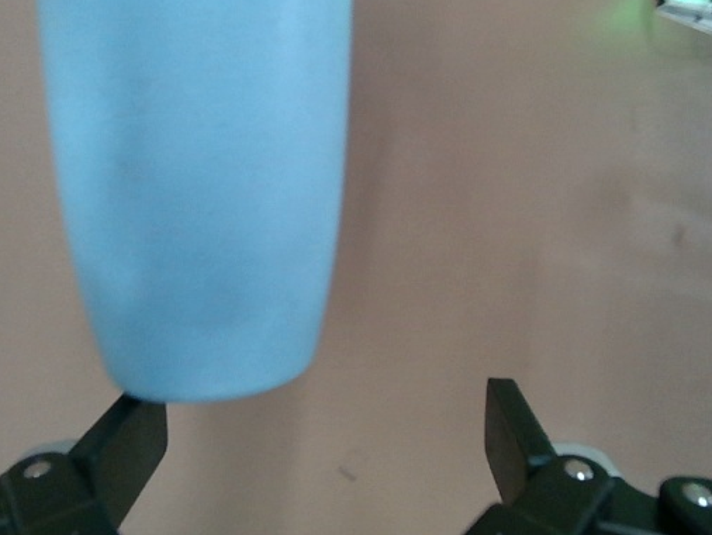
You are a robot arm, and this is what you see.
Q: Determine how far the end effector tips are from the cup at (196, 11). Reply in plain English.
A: Distance from the claw tips to the cup at (196, 11) is estimated at 11.7 cm.
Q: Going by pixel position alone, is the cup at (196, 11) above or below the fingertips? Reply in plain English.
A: The cup at (196, 11) appears above the fingertips in the camera image.
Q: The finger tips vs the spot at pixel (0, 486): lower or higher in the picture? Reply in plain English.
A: In the picture, the finger tips appear higher than the spot at pixel (0, 486).
